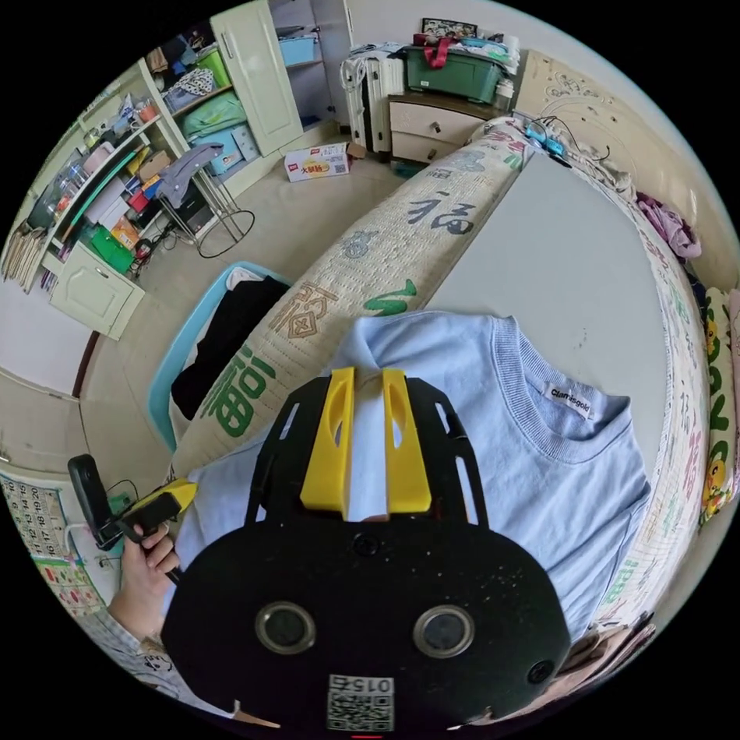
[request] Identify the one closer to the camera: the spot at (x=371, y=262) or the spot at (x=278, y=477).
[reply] The closer one is the spot at (x=278, y=477).
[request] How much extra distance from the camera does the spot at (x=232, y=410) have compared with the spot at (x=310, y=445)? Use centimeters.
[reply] by 13.8 centimeters
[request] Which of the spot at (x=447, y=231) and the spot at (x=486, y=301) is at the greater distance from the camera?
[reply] That would be the spot at (x=447, y=231).
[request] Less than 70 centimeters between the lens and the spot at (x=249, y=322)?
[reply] yes
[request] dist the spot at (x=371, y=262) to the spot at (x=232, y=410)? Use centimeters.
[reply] I'd say 24.2 centimeters.
